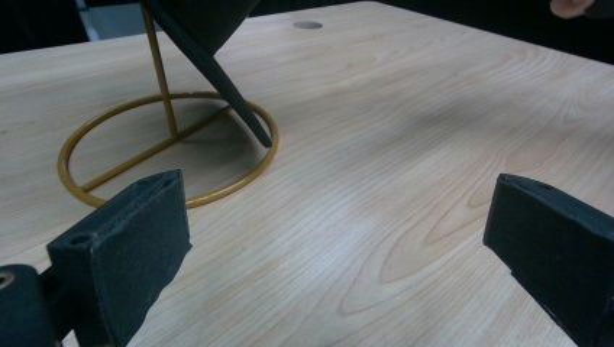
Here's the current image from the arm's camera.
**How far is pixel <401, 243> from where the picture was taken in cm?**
18.0

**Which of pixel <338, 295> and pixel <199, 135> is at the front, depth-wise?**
pixel <338, 295>

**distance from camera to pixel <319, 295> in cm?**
15.3

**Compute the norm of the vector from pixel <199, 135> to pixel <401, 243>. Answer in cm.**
17.7

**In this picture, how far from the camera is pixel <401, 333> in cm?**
14.1

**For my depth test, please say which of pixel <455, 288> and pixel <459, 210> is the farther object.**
pixel <459, 210>

